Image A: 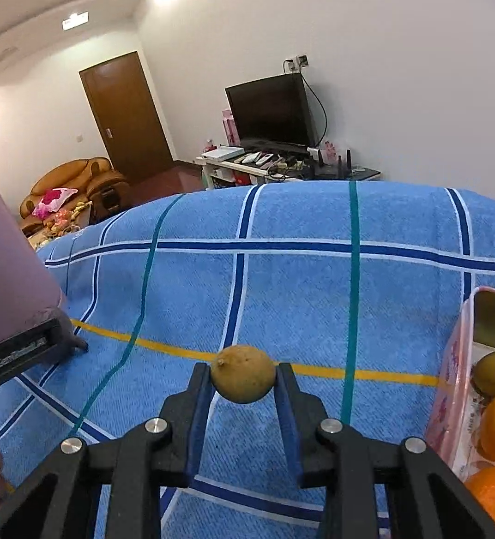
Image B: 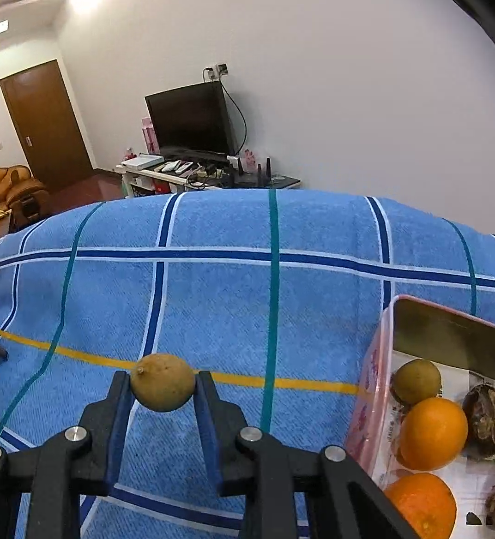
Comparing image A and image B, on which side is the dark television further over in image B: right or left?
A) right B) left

B) left

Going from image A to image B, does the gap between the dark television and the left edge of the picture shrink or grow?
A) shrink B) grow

A) shrink

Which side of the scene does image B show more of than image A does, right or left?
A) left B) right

B) right

